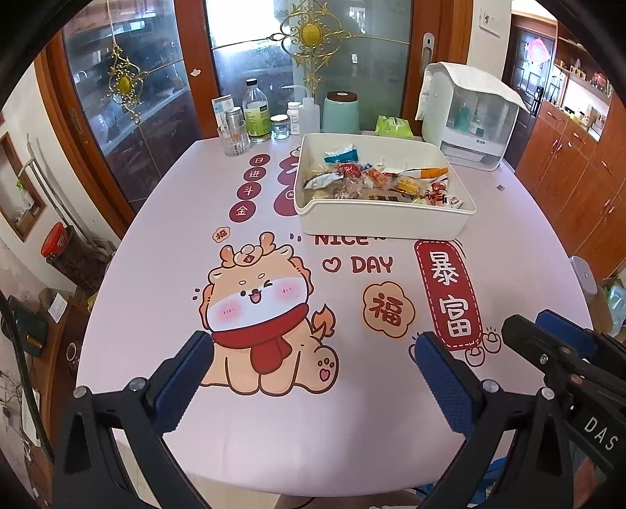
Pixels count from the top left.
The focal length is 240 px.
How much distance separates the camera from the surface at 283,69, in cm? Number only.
54.1
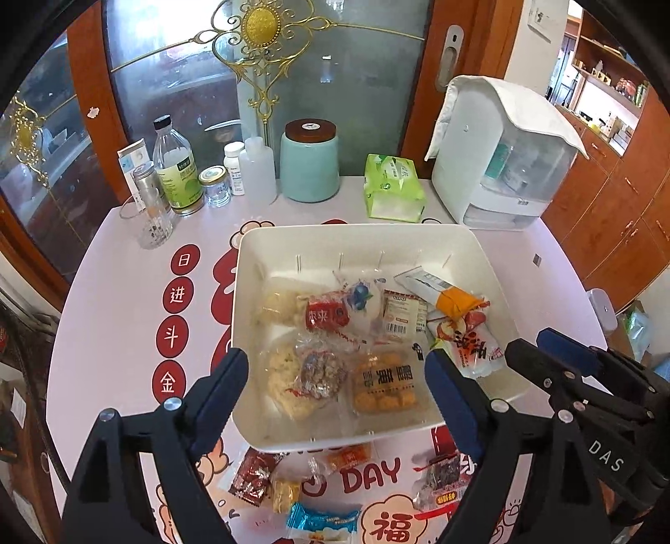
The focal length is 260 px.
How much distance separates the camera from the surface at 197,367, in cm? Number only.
27.6
